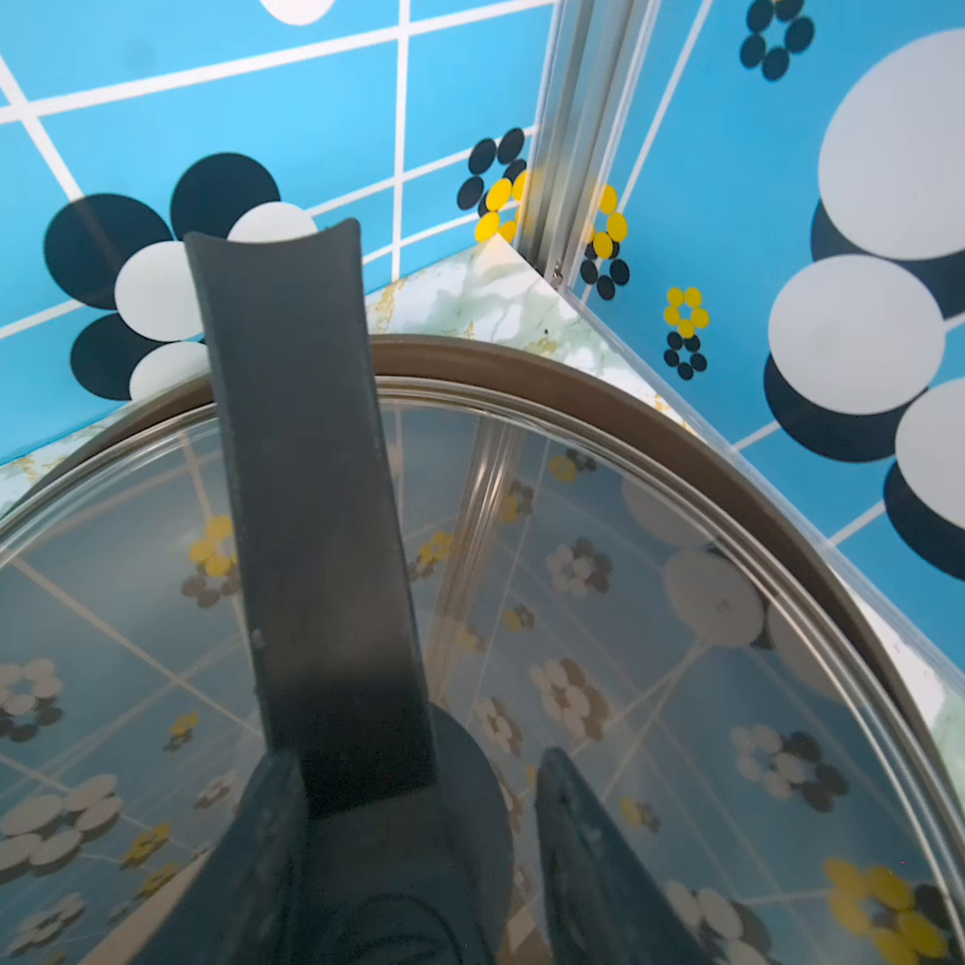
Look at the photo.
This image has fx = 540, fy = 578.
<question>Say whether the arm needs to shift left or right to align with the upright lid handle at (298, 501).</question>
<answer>left</answer>
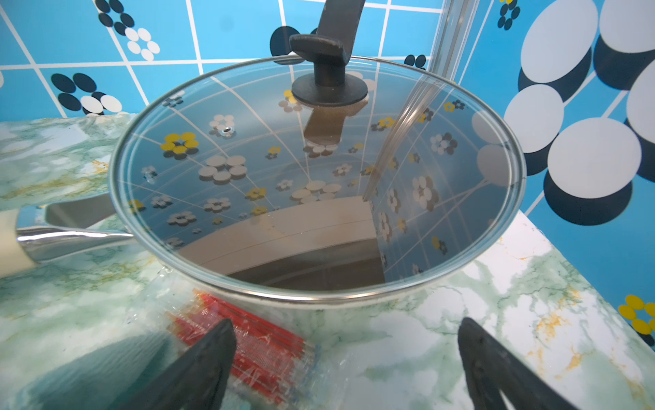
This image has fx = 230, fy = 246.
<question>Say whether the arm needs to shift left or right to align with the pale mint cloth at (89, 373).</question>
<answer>left</answer>
